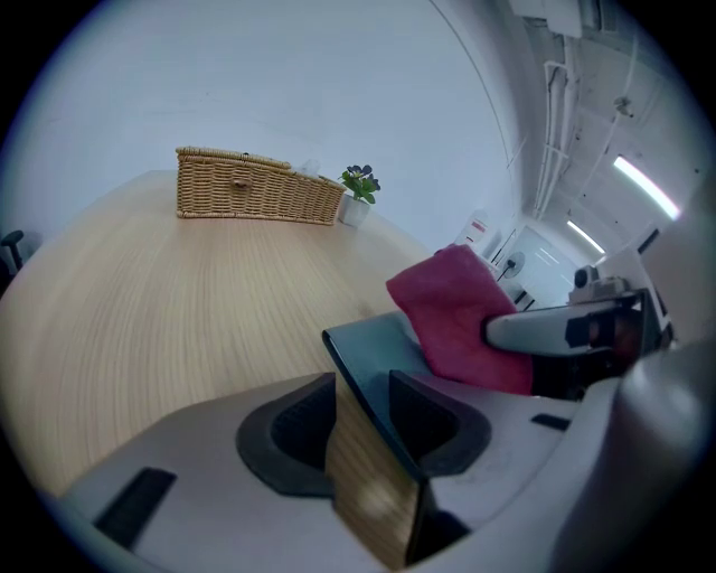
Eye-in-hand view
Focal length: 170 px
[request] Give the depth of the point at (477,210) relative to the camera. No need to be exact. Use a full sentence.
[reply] From the viewpoint of this photo, the point at (477,210) is 169cm away.
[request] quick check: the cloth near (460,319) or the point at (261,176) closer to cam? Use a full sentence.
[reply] Depth-wise, of the cloth near (460,319) and the point at (261,176), the nearer is the cloth near (460,319).
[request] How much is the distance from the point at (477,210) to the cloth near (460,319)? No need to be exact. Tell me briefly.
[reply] Straight-line distance, the point at (477,210) to the cloth near (460,319): 227cm.
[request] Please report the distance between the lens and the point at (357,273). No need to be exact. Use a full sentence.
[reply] Relative to the camera, the point at (357,273) sits at a depth of 24cm.
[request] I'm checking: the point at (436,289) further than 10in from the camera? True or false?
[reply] false
